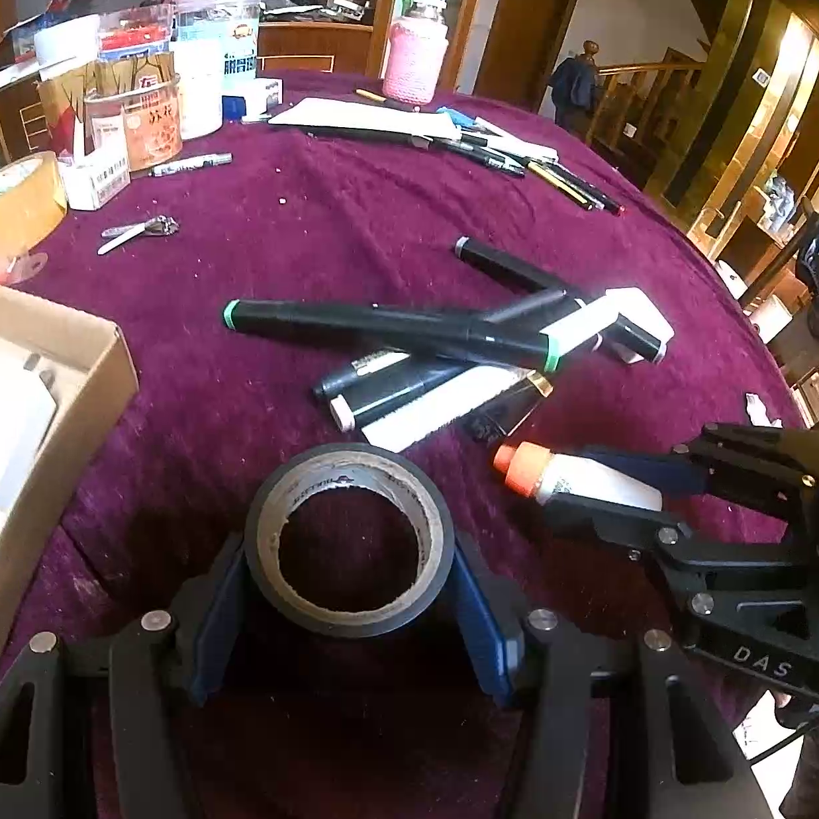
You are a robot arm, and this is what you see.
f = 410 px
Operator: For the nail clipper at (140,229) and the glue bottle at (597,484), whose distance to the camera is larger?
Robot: Looks like the nail clipper.
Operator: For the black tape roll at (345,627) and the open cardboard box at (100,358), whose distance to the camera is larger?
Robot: Looks like the open cardboard box.
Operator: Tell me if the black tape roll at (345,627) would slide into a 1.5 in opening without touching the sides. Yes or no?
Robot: no
